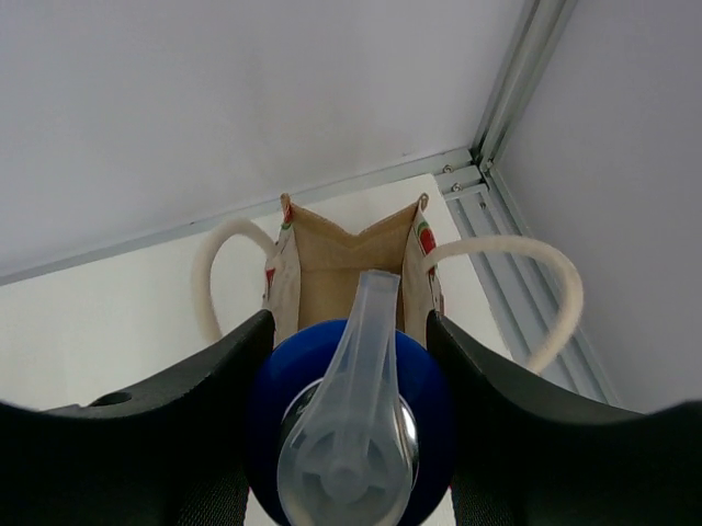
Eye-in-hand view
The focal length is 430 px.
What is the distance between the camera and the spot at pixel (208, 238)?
23.2 cm

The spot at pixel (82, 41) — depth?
29.7 cm

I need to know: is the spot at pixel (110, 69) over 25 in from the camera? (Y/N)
N

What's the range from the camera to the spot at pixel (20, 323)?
46.3 cm

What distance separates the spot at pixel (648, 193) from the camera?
34.9 cm

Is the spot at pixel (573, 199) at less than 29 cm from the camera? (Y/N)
N

